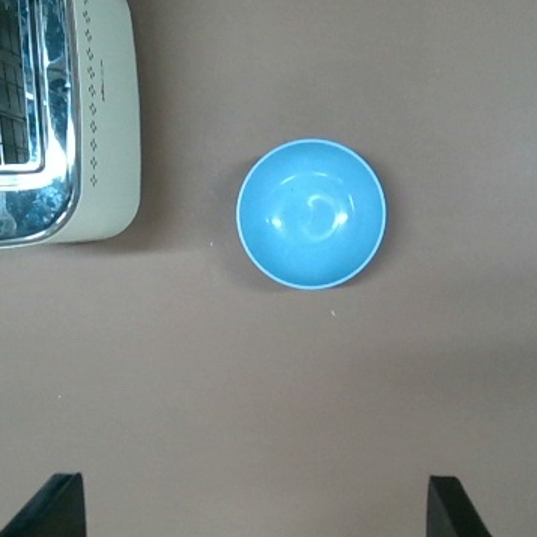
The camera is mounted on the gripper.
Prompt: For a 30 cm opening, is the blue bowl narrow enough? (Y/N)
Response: Y

